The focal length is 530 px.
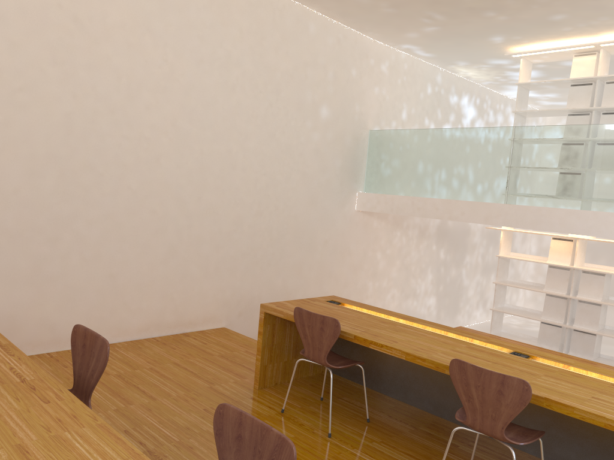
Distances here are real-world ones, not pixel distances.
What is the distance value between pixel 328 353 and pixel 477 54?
497cm

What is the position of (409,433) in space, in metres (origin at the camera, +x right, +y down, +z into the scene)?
(0.63, 1.24, 3.24)

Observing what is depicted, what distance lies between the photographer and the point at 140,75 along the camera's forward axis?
173 inches

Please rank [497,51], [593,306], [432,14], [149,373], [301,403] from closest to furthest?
[301,403]
[149,373]
[432,14]
[593,306]
[497,51]

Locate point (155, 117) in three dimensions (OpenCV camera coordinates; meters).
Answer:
(-1.29, -0.96, 4.52)

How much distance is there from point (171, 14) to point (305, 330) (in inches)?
118

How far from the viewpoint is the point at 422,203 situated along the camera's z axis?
584 centimetres

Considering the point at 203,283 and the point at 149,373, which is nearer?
the point at 149,373

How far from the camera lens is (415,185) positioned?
6030 mm

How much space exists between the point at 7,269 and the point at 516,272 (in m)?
8.69

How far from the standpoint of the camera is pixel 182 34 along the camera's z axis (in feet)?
15.1

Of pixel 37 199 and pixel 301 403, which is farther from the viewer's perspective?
pixel 37 199

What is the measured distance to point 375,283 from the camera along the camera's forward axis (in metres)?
6.96

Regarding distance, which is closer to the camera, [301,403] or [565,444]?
[565,444]

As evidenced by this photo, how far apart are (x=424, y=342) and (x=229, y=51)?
332 centimetres

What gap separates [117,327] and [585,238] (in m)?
4.85

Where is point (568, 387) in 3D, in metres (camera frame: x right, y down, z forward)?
(1.23, 0.74, 2.49)

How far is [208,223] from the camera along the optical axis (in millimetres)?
5028

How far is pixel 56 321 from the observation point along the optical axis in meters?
4.13

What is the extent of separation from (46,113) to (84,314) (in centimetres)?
159

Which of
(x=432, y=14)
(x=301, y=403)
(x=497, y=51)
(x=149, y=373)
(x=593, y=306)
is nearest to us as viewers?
(x=301, y=403)

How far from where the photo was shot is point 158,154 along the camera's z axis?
458 centimetres

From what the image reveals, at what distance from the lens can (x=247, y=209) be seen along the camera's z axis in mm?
5334
